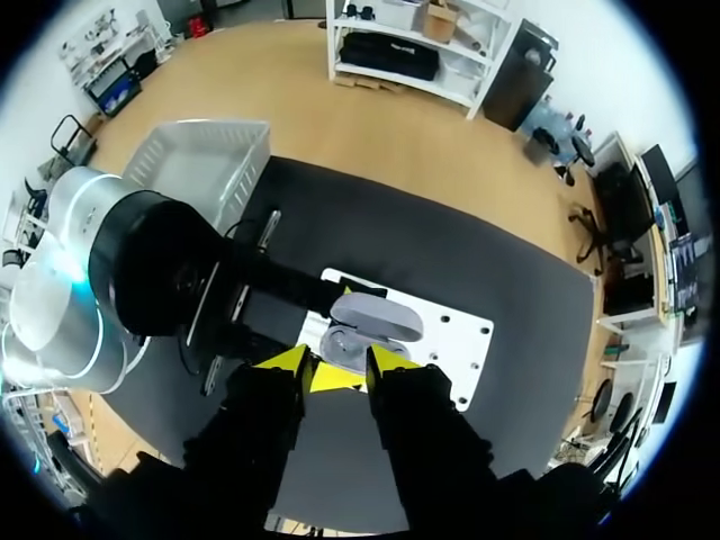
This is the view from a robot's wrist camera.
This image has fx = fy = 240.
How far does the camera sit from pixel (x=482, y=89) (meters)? About 1.18 m
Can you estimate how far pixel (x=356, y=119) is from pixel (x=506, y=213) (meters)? About 1.16 m
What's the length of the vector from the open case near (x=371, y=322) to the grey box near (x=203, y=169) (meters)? About 0.48 m
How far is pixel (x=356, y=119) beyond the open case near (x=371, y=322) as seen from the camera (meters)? About 1.27 m
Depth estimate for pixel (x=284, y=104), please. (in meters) About 1.42 m
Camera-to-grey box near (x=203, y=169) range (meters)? About 0.41 m
